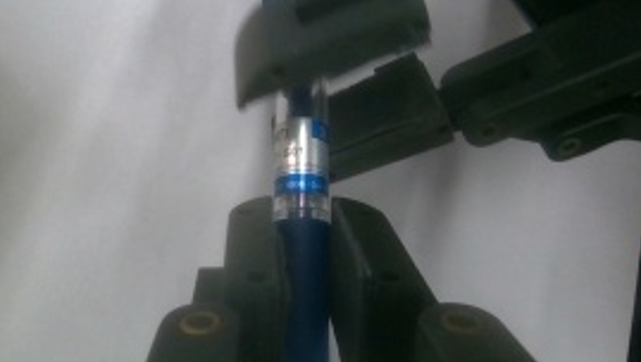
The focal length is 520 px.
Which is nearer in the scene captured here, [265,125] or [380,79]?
[380,79]

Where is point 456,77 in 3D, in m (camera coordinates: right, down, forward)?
(0.031, -0.024, 0.128)

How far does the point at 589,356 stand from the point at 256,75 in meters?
0.144

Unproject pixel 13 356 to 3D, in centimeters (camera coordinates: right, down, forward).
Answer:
(-8.0, 4.6, 12.3)

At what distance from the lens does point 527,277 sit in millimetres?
176

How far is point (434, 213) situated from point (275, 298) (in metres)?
0.108

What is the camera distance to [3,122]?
5.56 inches

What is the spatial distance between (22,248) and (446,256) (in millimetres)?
127

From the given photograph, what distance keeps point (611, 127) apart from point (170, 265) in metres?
0.118

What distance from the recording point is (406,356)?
0.251ft

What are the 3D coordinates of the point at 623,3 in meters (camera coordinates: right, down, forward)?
(0.065, -0.038, 0.124)

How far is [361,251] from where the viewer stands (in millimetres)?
84

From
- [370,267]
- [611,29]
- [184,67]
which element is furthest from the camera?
[184,67]

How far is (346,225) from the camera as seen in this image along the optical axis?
92 mm

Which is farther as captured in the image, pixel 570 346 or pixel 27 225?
pixel 570 346

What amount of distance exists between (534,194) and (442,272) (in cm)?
4.7

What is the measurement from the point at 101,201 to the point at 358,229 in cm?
8.7

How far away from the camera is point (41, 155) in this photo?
0.141 metres

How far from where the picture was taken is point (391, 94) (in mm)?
126

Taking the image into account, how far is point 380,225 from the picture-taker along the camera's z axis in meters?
0.095

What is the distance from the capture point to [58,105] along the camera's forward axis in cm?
14.7

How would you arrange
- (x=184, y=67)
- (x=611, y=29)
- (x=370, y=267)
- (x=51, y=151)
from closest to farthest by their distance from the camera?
(x=370, y=267)
(x=611, y=29)
(x=51, y=151)
(x=184, y=67)

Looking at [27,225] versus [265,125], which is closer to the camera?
[27,225]
